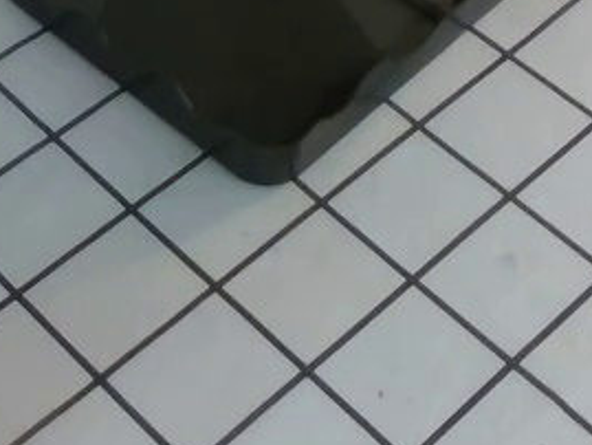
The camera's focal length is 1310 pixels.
Depth of the spot at (x=212, y=76) from the viewer?
=> The camera is 0.464 m from the spot at (x=212, y=76).
From the camera's point of view, is the spot at (x=284, y=393) more than 0.3 m away? Answer yes or no.
=> yes
Find the depth of the spot at (x=148, y=265).
=> Roughly 0.419 m from the viewpoint.
Say the depth of the spot at (x=533, y=406).
=> Roughly 0.404 m.
Give me the direct distance from the spot at (x=309, y=3) to the spot at (x=311, y=115).
=> roughly 0.053 m
Depth reading at the spot at (x=309, y=3)?
=> Close to 0.488 m.
